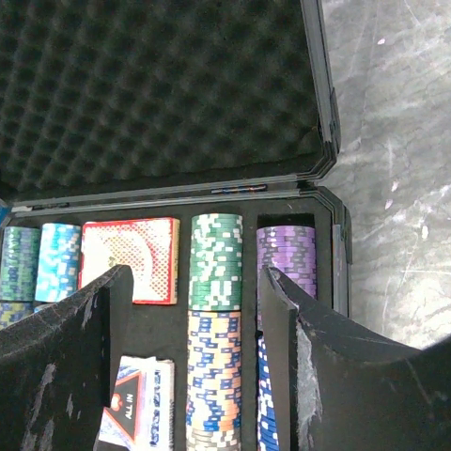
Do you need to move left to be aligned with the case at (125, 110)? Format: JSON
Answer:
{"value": true}
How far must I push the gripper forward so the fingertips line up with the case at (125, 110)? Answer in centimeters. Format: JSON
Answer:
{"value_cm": 18.6}
